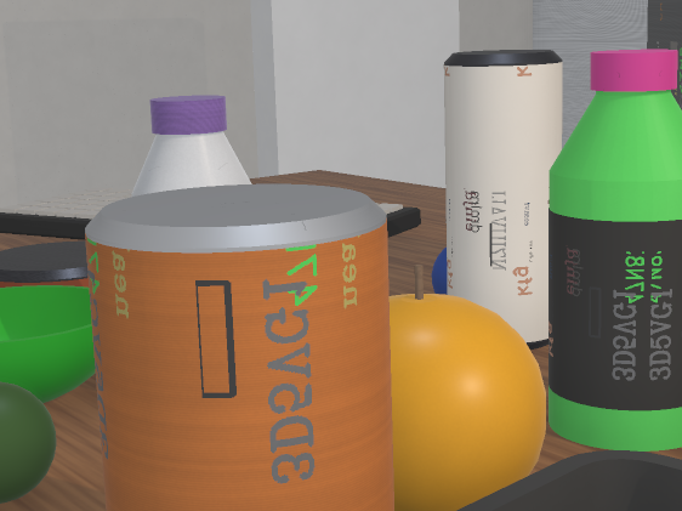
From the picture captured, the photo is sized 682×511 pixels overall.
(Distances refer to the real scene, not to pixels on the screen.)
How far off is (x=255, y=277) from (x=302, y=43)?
152.6cm

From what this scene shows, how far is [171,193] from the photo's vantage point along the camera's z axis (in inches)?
12.78

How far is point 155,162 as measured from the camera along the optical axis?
485 mm

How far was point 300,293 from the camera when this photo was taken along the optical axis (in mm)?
275

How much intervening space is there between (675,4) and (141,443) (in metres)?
0.352

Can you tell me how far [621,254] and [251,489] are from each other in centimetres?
19.0

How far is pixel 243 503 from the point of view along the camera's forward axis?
0.922 feet

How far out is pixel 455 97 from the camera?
0.548 metres

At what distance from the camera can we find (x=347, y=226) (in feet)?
0.928

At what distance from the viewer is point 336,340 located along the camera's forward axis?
282mm

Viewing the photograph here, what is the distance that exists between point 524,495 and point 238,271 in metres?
0.109

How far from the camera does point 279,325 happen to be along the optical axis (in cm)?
27.5

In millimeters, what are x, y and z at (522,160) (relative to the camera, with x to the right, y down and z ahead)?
(80, -41, 541)

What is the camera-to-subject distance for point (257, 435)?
0.278 metres

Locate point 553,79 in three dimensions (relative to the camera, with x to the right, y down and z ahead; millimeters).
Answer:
(94, -77, 543)

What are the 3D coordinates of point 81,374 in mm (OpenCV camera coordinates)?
(-105, 48, 500)

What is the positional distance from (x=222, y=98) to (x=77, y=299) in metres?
0.130
